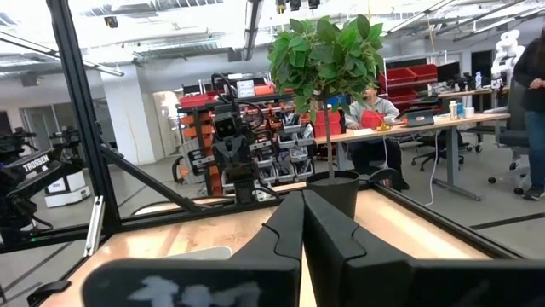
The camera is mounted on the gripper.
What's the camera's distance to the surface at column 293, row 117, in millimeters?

Roughly 2341 millimeters.

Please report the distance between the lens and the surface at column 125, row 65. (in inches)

189.8 inches from the camera.

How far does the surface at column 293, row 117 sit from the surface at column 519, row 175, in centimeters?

Estimated: 285.7 centimeters.

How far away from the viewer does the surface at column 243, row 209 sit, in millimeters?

Close to 743 millimeters.

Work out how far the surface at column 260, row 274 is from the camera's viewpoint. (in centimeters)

That's 3.5 centimeters.

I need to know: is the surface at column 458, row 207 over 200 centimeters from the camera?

yes

